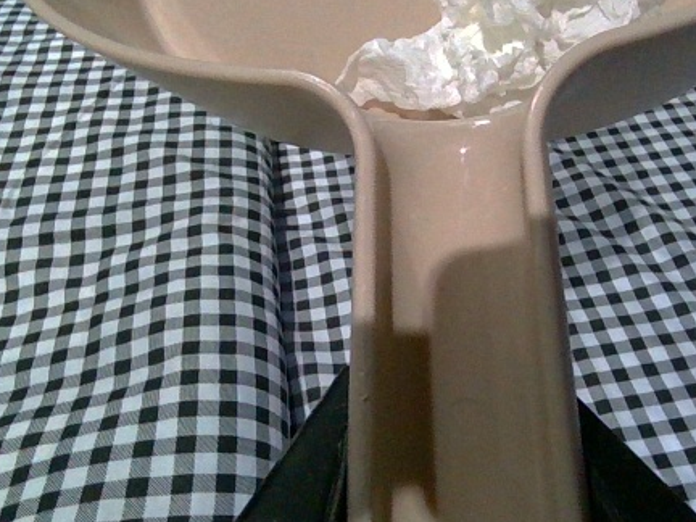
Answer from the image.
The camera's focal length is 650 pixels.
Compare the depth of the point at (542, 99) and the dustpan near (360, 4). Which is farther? The dustpan near (360, 4).
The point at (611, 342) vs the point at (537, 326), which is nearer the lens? The point at (537, 326).
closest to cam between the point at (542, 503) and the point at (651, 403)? The point at (542, 503).
